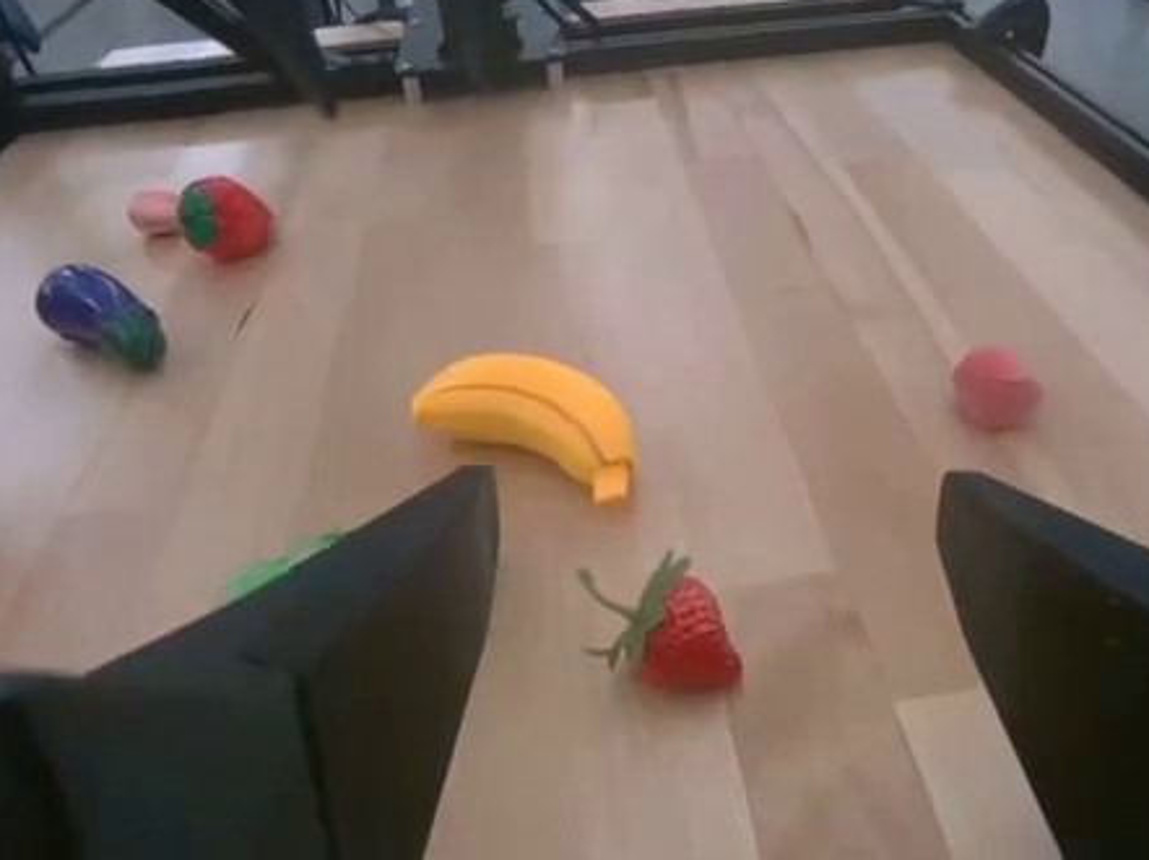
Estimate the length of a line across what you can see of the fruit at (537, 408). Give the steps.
Actual size: about 3.5 cm
Endpoints: (521, 446), (557, 363)
Apparent size = sqrt((557 - 521)^2 + (446 - 363)^2) = 90 px
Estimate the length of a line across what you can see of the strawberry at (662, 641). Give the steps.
Actual size: about 3.2 cm
Endpoints: (651, 578), (671, 688)
Apparent size = sqrt((671 - 651)^2 + (688 - 578)^2) = 112 px
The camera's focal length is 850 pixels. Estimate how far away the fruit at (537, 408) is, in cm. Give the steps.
Distance = focal length * actual size / apparent size = 850 * 3.5 / 90 = 33.1 cm
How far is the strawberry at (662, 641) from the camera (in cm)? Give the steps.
Distance = focal length * actual size / apparent size = 850 * 3.2 / 112 = 24.3 cm
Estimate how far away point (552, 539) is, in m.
0.303
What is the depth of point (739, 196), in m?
0.496
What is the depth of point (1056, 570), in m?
0.082
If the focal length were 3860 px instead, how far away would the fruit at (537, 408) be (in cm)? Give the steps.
Distance = focal length * actual size / apparent size = 3860 * 3.5 / 90 = 150.1 cm
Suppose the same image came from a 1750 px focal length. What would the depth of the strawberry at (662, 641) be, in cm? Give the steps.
Distance = focal length * actual size / apparent size = 1750 * 3.2 / 112 = 50.0 cm
